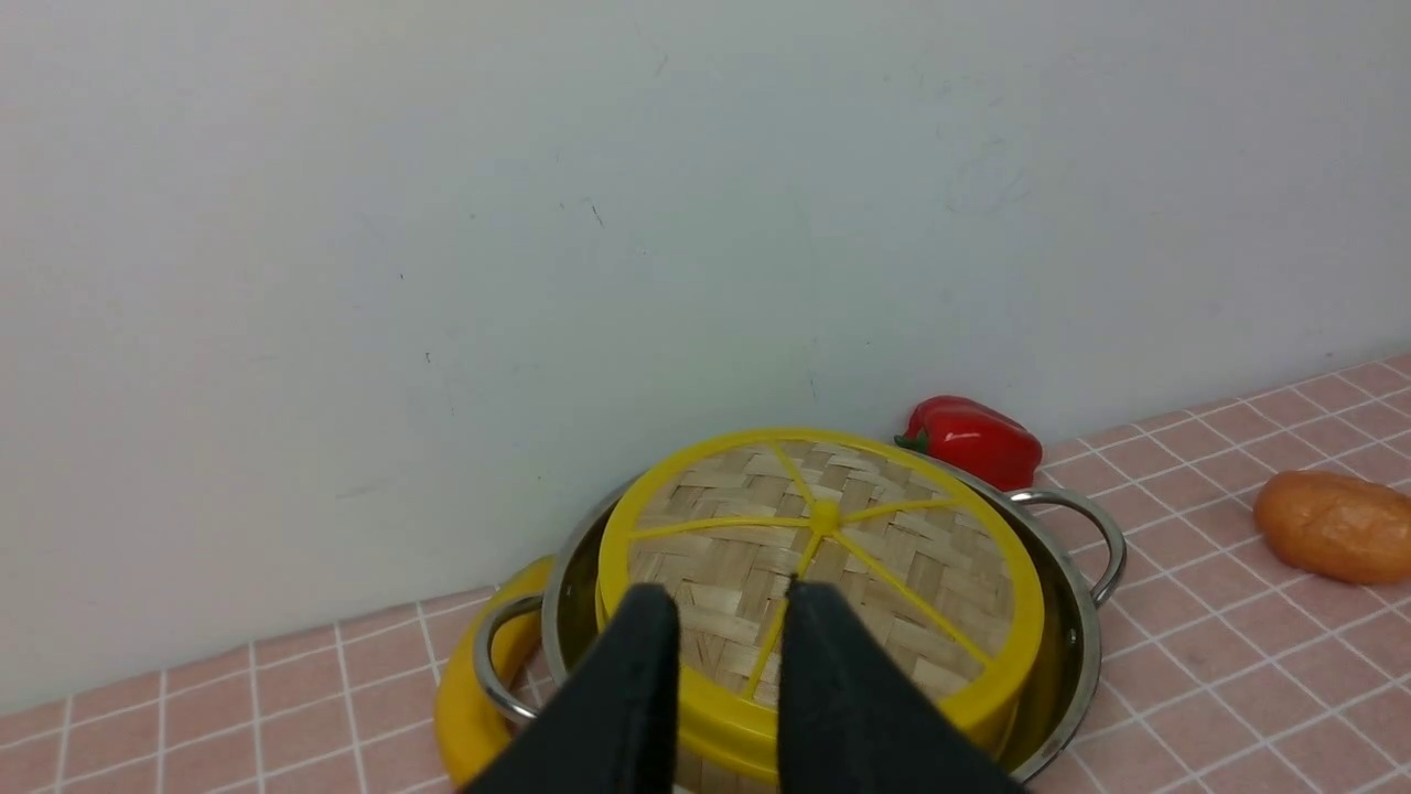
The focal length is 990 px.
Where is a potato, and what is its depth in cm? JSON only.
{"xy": [1329, 516], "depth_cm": 60.0}
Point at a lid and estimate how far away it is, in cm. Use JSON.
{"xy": [766, 505], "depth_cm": 49.5}
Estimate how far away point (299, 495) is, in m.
0.527
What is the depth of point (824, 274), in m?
0.580
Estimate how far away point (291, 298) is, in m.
0.468
